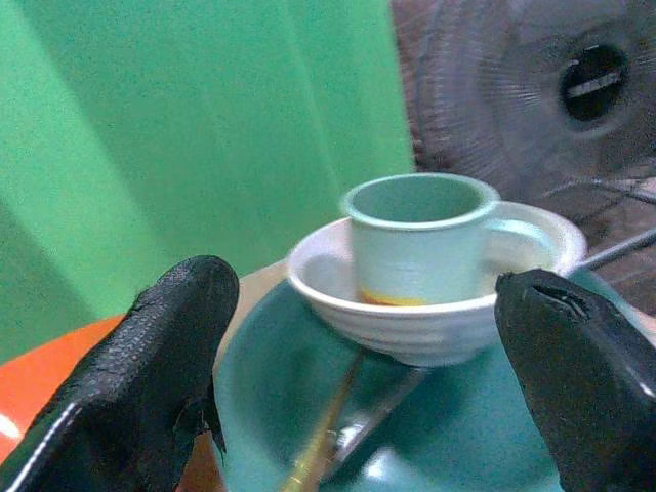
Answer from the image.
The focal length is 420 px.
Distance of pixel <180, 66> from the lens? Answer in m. About 0.298 m from the camera.
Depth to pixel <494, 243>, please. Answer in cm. The camera is 21.7 cm from pixel <494, 243>.
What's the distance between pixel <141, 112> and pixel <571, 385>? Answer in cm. About 31.8 cm.
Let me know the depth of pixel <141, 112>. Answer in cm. 30.2 cm or so.
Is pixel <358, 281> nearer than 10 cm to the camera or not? no
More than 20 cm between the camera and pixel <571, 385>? no
